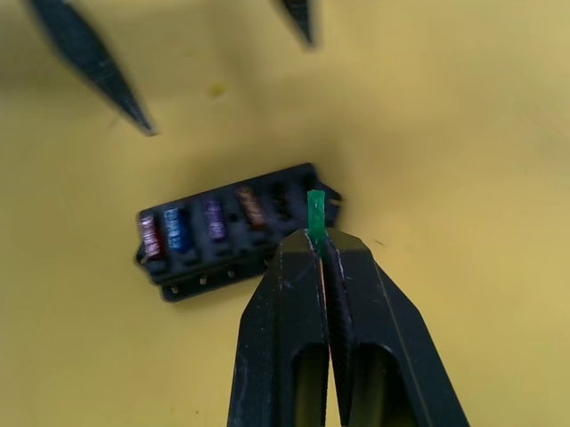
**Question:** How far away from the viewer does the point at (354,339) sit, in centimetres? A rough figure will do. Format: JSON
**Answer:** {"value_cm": 6}

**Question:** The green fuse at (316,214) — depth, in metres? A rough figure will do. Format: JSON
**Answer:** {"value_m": 0.09}

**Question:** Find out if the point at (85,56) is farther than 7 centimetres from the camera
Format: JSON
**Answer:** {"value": true}

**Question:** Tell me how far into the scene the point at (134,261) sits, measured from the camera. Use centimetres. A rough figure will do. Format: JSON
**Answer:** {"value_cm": 18}

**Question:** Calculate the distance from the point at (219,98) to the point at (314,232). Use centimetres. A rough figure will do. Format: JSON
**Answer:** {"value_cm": 14}

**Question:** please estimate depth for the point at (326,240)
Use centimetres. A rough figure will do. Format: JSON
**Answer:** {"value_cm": 8}

